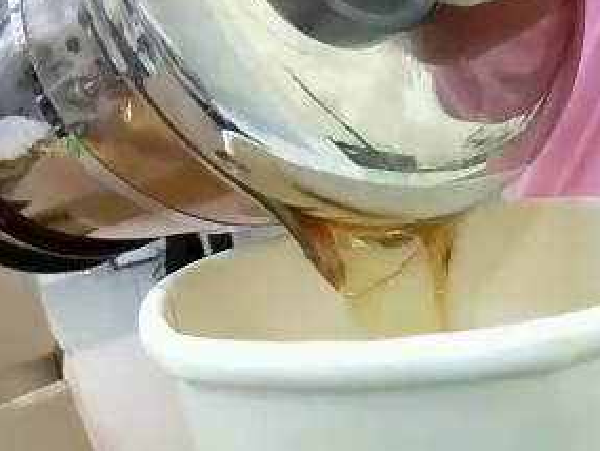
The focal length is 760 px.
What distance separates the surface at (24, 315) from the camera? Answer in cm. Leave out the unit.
52.0
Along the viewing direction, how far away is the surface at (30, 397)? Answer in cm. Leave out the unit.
44.1
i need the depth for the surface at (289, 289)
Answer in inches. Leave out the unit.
5.1
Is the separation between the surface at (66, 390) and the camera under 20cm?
no
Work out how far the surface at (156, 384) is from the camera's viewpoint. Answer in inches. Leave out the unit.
26.8
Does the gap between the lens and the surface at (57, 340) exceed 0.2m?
yes
